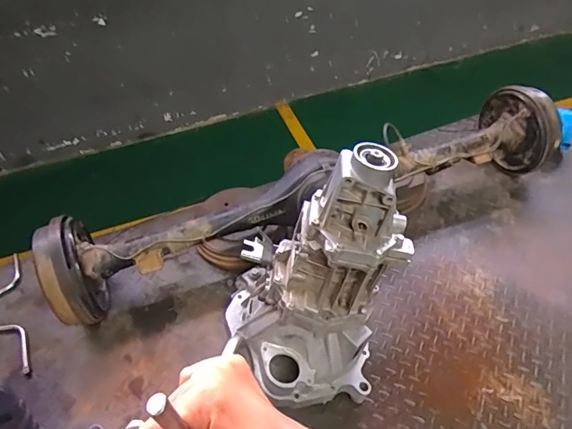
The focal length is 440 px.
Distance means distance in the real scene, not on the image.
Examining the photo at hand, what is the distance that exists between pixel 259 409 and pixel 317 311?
537mm

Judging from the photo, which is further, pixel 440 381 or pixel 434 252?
pixel 434 252

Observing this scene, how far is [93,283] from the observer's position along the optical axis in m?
1.012

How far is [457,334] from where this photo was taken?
1.087 meters

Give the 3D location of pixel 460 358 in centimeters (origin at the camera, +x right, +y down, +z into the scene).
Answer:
(41.1, 33.9, 105.1)

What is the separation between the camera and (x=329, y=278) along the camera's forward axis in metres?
0.805

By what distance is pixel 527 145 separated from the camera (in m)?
1.310

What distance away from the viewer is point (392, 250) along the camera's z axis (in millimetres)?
777

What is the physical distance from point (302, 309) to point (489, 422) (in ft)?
1.606

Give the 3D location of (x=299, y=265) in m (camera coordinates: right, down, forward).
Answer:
(0.026, 0.096, 0.824)

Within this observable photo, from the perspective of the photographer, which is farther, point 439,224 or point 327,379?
point 439,224

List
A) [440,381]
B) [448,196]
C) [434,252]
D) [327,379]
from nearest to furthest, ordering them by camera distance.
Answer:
[327,379], [440,381], [434,252], [448,196]

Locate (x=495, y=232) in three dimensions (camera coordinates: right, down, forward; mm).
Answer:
(606, 53, 1289)

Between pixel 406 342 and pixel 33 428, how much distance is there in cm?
80.4

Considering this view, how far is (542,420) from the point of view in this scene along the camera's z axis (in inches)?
37.66

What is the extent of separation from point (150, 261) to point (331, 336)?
47.3cm

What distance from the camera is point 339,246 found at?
734 millimetres

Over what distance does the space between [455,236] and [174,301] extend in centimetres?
80.3

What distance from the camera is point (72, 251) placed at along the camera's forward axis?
37.27 inches

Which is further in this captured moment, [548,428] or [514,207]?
[514,207]

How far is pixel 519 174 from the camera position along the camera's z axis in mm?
1415

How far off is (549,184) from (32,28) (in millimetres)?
2005

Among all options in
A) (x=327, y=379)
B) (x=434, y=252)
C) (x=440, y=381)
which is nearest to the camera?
(x=327, y=379)
